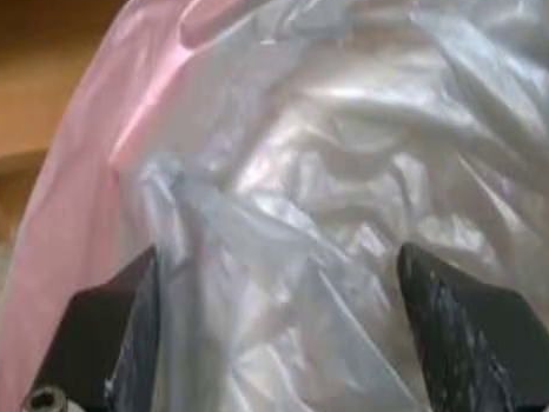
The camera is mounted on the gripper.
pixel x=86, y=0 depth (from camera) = 0.481 metres
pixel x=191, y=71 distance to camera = 0.151 metres
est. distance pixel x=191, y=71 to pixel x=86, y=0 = 0.371 metres
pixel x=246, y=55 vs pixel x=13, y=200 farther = Pixel x=13, y=200
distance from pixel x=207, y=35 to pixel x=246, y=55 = 0.011 metres
